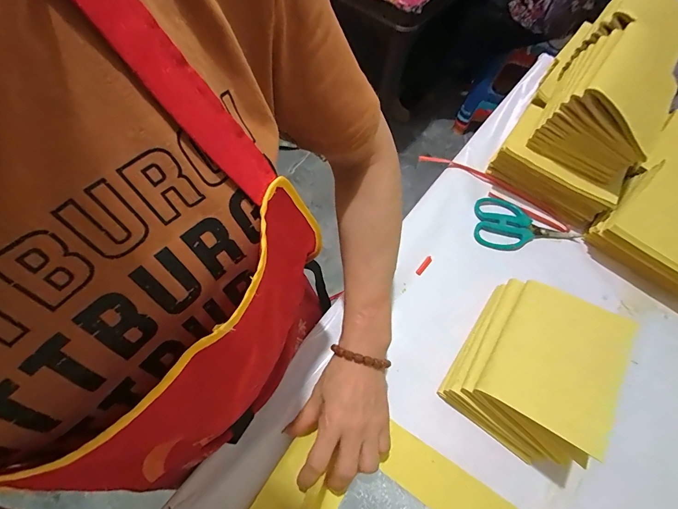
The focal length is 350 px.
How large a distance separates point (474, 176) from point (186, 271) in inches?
20.15

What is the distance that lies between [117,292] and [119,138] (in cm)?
6.6

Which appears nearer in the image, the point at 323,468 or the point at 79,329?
the point at 79,329

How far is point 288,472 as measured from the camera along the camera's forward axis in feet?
1.127

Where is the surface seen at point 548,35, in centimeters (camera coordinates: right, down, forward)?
(79.3, -82.7, 131.7)

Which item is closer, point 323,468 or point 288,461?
point 323,468

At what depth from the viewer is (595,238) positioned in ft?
1.643

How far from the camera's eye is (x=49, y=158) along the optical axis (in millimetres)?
126

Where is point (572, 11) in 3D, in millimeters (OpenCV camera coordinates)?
(850, -885, 1267)

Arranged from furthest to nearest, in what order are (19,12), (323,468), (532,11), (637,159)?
(532,11) → (637,159) → (323,468) → (19,12)

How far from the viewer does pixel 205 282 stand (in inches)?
7.16

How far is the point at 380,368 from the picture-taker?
34.2 centimetres

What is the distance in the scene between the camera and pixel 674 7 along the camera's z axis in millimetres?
537

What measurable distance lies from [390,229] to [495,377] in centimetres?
18.4

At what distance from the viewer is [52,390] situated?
14.5 cm

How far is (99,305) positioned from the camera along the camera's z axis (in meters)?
0.151

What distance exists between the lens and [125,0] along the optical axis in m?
0.130

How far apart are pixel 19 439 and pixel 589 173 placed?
0.615m

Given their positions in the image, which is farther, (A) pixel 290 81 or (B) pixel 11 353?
(A) pixel 290 81

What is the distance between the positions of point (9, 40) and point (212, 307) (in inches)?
5.22

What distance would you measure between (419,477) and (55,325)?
0.348 meters

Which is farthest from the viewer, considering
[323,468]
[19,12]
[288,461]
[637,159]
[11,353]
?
[637,159]

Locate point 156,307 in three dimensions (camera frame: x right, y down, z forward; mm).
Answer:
(-88, 25, 168)
